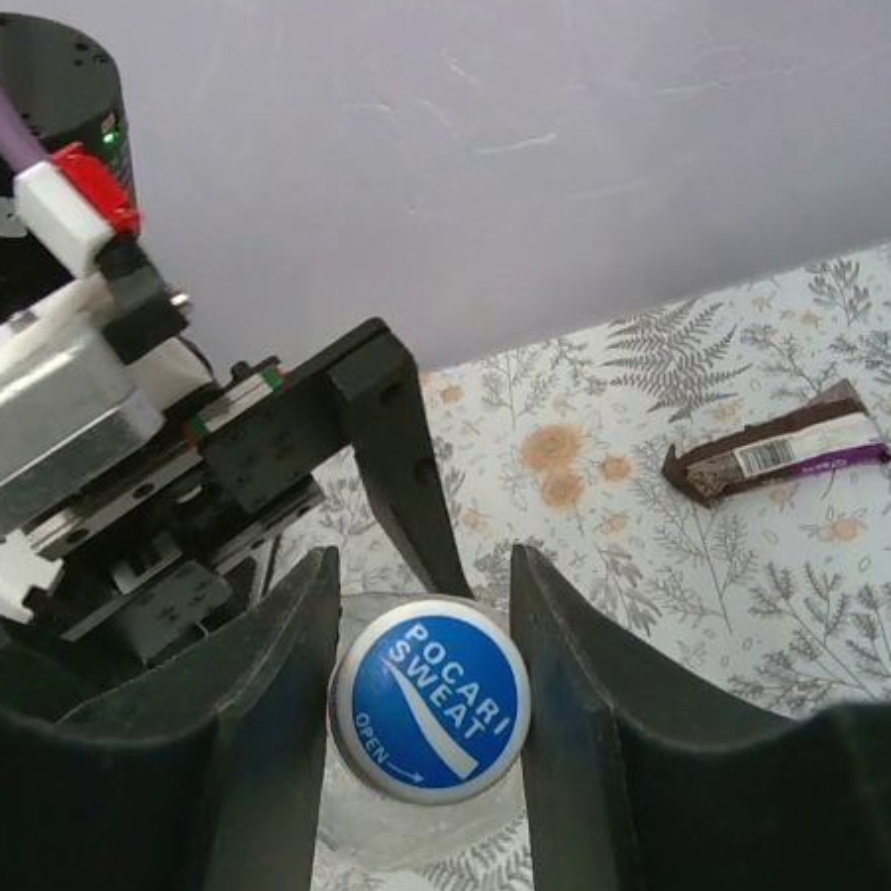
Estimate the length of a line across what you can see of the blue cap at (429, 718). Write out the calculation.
True size ~ 2.8 cm
Endpoints: (429, 600), (429, 804)
Apparent size = 804 - 600 = 204 px
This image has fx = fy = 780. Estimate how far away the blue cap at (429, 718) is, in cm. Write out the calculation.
Distance = focal length * true size / apparent size = 780 * 2.8 / 204 = 10.7 cm
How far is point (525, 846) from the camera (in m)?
0.40
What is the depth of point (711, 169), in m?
0.57
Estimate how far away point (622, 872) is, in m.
0.06
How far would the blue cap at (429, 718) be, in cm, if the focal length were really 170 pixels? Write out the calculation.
Distance = focal length * true size / apparent size = 170 * 2.8 / 204 = 2.3 cm
